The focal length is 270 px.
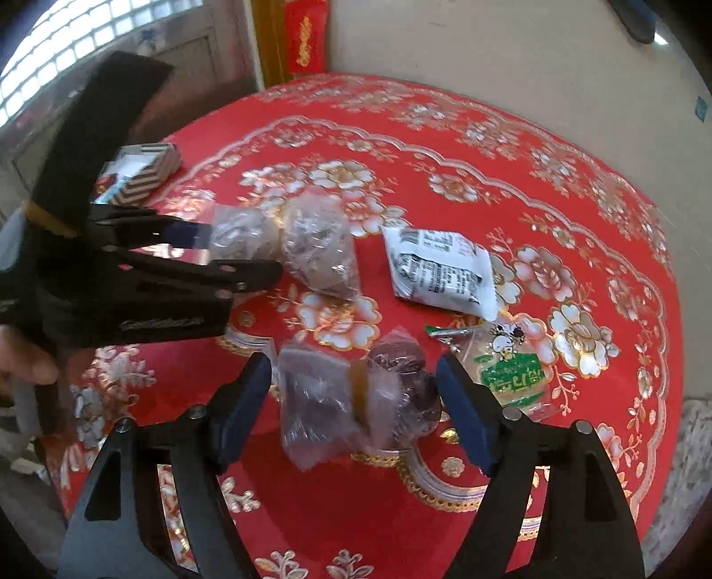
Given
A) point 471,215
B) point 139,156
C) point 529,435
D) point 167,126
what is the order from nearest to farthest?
point 529,435 → point 471,215 → point 139,156 → point 167,126

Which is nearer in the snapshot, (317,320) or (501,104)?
(317,320)

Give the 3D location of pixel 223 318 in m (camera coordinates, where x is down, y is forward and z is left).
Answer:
(0.011, 0.103, 0.053)

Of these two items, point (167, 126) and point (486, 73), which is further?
point (167, 126)

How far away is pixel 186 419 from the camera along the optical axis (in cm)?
6.7

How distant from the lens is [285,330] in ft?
0.524

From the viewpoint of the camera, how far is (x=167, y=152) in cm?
25.5

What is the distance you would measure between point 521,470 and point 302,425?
0.273 ft

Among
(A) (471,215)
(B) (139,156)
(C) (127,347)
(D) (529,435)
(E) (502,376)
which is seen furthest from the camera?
(B) (139,156)

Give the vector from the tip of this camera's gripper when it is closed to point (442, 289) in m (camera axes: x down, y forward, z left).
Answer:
(-0.038, 0.017, -0.048)

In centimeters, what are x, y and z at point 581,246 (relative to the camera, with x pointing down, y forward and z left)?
(-4.3, 19.1, -21.8)

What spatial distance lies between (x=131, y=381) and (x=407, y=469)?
0.187 m

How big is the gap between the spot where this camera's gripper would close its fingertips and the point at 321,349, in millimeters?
30

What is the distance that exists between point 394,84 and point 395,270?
0.519 meters

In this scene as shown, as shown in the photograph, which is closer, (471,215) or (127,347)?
(127,347)

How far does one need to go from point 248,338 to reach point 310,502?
10.2 cm

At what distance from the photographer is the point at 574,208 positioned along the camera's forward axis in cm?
22.2

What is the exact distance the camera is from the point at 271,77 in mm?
610

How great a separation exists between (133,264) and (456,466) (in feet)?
0.591

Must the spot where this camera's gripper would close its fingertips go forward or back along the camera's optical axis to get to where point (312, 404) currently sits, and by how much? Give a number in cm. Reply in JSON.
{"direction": "back", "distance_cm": 2.6}

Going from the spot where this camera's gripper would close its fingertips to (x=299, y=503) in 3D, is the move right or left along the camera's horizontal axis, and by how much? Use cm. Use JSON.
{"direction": "left", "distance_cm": 2.8}

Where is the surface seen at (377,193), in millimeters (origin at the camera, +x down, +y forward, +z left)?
(-86, 229, -22)

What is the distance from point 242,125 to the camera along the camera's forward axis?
0.349 m

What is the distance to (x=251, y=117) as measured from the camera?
0.366 metres

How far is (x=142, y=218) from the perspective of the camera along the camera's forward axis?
0.129 meters

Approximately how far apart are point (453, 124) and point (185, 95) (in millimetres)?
675

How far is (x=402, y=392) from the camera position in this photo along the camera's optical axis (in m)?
0.100
